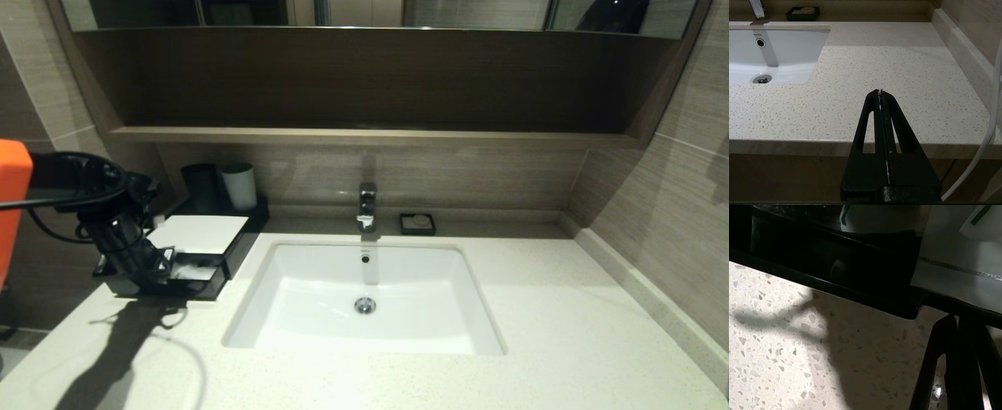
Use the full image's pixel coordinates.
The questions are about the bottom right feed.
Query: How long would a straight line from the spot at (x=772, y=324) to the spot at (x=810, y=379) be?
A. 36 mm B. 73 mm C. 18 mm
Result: A. 36 mm
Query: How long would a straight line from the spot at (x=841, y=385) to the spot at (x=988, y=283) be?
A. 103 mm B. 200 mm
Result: A. 103 mm
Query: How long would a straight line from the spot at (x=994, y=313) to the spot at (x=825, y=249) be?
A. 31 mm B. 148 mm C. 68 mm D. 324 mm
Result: C. 68 mm
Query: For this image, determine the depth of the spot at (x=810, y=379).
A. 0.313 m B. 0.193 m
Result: B. 0.193 m
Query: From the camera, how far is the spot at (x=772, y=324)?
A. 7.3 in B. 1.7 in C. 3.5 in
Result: A. 7.3 in
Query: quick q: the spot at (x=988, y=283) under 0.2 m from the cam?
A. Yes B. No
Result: A. Yes
